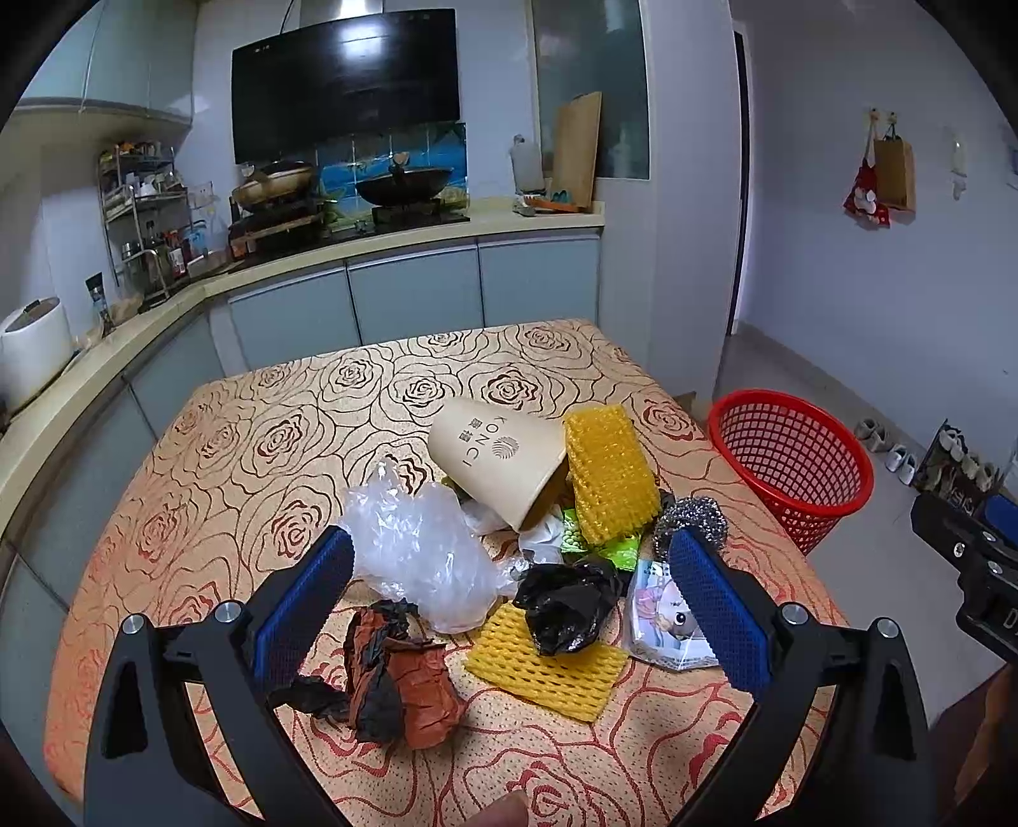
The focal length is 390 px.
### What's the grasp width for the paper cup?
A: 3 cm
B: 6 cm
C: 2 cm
B

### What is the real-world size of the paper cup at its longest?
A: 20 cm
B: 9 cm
B

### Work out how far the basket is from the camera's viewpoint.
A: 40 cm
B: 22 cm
A

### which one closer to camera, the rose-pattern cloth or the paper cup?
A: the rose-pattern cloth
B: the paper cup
B

